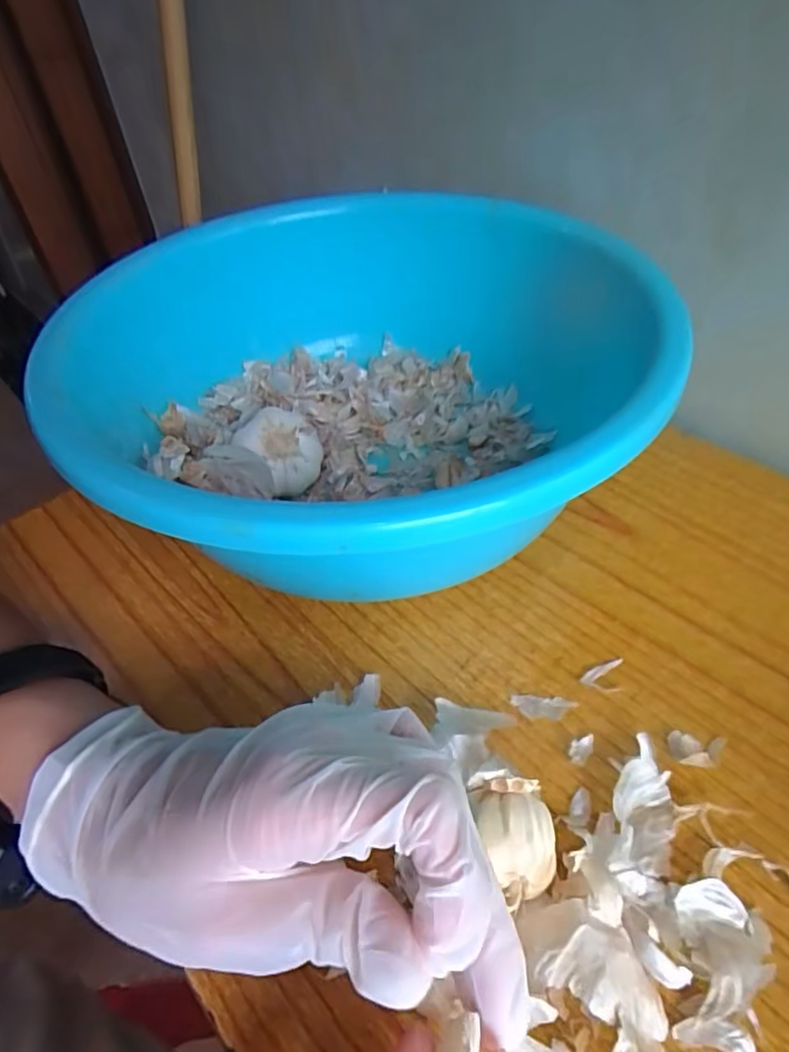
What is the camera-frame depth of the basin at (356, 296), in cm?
33.7
